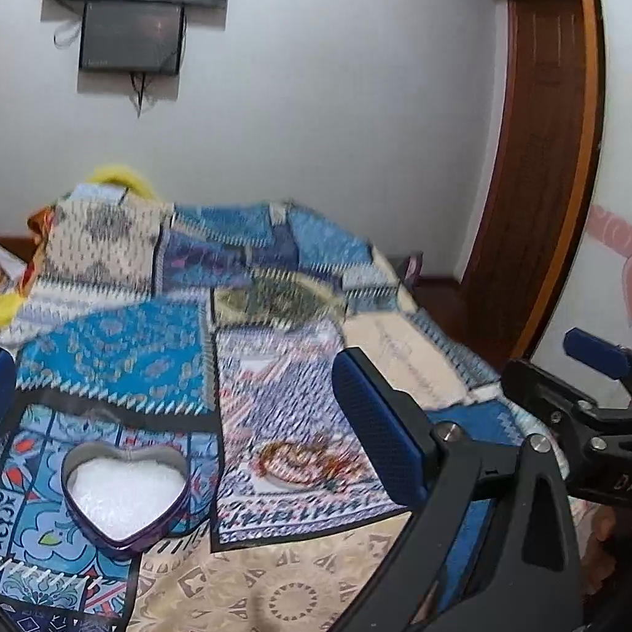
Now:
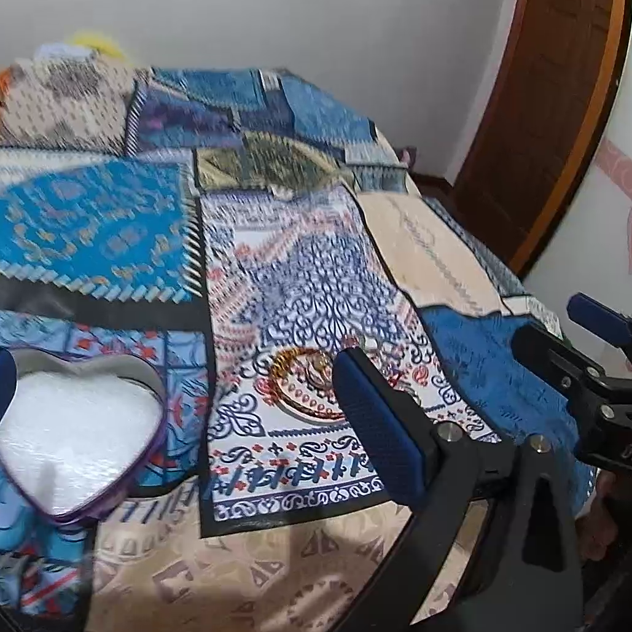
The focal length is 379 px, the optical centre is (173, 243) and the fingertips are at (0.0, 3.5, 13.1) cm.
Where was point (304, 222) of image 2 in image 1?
[295, 351]
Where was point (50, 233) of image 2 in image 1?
[101, 361]
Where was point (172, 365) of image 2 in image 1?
[194, 456]
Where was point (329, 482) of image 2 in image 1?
[297, 521]
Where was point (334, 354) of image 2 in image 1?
[308, 444]
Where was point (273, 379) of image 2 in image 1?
[261, 462]
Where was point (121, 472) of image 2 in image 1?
[158, 517]
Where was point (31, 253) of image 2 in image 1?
[88, 377]
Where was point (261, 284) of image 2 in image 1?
[259, 399]
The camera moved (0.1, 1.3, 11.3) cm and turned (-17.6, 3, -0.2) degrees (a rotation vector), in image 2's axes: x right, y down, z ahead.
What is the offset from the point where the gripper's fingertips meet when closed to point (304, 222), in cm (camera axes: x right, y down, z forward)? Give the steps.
In image 1: (295, 351)
Lens distortion: too large to triangulate
Depth: about 32.8 cm
Right of the camera: about 12.0 cm
Down from the camera: about -1.9 cm
Offset = (right, down, depth) - fingertips = (12.0, -1.9, 32.8) - (0.0, 3.5, 13.1) = (12.0, -5.4, 19.7) cm
Between the fingers? no
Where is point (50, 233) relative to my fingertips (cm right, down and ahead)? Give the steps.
In image 1: (101, 361)
Lens distortion: small
Corrected for the turn = (101, 361) rotated by (17.6, -3, 0.2) degrees = (84, 241)
Parallax in x = 84 - 50 = 34 px
Pixels from centre = 84 - 173 = -89 px
Depth = (focal length * move right - pixels from centre * move ahead) / parallax = (379 * 0.1 - (-89) * 11.3) / 34 = (37.9 - (-1005.7)) / 34 = 1043.6 / 34 = 30.7 cm
Right of the camera: about -10.3 cm
Down from the camera: about -0.9 cm
Offset = (right, down, depth) - fingertips = (-10.3, -0.9, 30.7) - (0.0, 3.5, 13.1) = (-10.3, -4.4, 17.6) cm
Between the fingers? no
